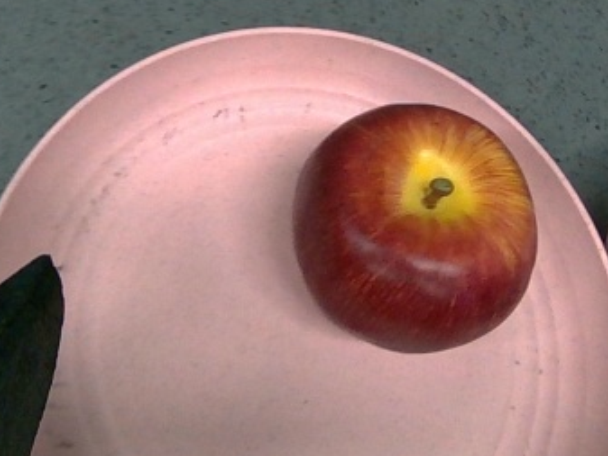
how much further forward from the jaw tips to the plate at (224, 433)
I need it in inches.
approx. 3.2 inches
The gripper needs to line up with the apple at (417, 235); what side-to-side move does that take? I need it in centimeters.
2.7 centimeters to the right
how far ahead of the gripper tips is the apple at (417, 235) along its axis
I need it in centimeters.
approx. 8.8 centimeters
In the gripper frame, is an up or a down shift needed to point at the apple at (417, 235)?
down
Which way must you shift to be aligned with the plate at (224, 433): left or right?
left
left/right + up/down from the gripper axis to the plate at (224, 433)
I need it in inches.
1.2 inches to the left and 5.2 inches down
